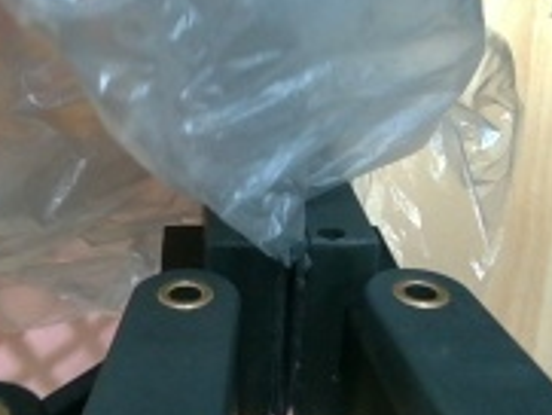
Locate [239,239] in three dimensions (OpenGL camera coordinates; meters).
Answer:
(-0.005, -0.004, -0.090)

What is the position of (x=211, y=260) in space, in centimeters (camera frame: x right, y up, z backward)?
(-0.9, -0.7, -8.8)

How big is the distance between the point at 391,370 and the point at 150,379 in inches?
1.01

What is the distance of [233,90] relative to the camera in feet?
0.304

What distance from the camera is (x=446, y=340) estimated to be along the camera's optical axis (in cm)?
7.2

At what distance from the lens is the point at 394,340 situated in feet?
0.236

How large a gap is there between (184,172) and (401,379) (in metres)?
0.041

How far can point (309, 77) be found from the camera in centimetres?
9.7

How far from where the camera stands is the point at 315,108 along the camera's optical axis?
0.099 m

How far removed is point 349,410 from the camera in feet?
0.298

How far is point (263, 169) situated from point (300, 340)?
2.5 cm

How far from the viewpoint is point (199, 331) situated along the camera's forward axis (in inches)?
2.80

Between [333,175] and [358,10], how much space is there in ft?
0.082

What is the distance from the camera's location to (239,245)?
0.290 feet

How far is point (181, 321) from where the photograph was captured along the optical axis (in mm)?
72

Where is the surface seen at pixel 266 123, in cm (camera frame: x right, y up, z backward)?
(-0.2, 1.2, -9.6)
